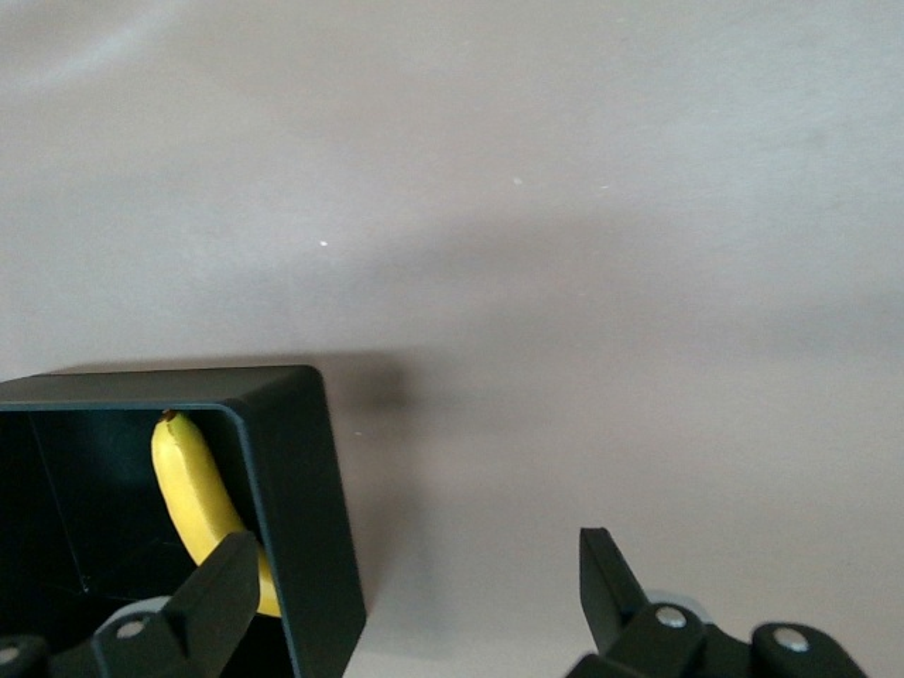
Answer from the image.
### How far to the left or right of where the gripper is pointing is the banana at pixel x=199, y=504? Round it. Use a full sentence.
In the left-right direction, the banana at pixel x=199, y=504 is displaced from the claw by 18 cm to the left.

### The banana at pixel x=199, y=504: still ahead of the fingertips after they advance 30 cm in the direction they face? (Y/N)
N

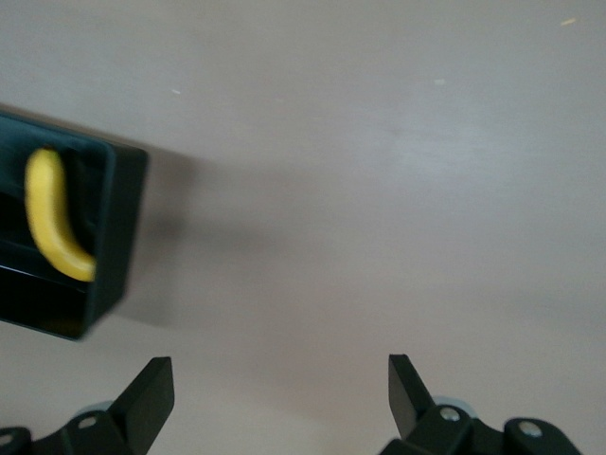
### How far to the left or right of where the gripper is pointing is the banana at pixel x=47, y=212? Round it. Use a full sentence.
In the left-right direction, the banana at pixel x=47, y=212 is displaced from the claw by 32 cm to the left.

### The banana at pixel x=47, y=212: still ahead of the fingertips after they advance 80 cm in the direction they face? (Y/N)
N

